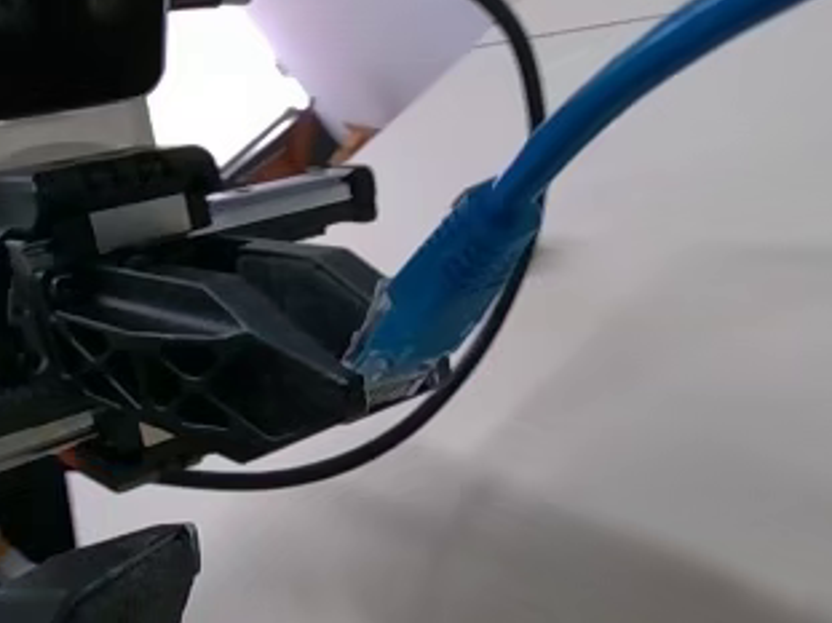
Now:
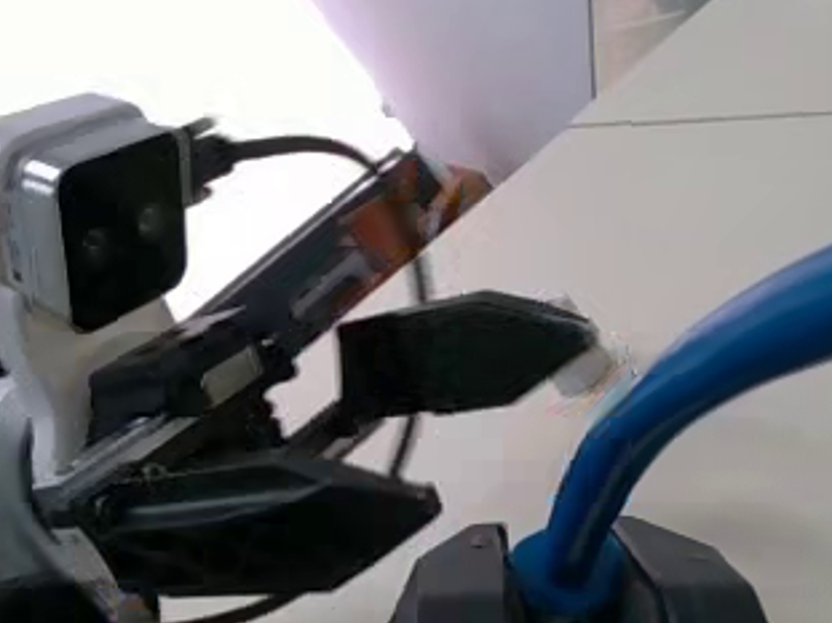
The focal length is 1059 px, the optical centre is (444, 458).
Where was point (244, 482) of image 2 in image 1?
[183, 302]
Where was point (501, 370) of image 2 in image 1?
moved
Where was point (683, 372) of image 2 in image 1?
on the gripper
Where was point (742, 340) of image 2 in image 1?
on the gripper
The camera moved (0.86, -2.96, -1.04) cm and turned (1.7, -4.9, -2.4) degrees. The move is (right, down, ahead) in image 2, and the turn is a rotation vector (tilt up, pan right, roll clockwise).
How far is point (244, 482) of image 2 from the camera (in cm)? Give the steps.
In image 1: (183, 302)
Lens distortion: small
With the camera's turn undone = (183, 302) rotated by (-1.7, 4.9, 2.4) degrees = (284, 328)
Shift in y = 328 - 482 = -154 px
Pixels from centre = 328 - 458 = -130 px
Depth = (focal length * move down - pixels from centre * move ahead) / shift = (1059 * (-2.96) - (-130) * (-1.04)) / (-154) = (-3134.64 - 135.2) / (-154) = -3269.84 / (-154) = 21.2 cm
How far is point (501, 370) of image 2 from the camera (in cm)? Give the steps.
In image 1: it moved, so can't triangulate
Depth by eye: about 24.9 cm
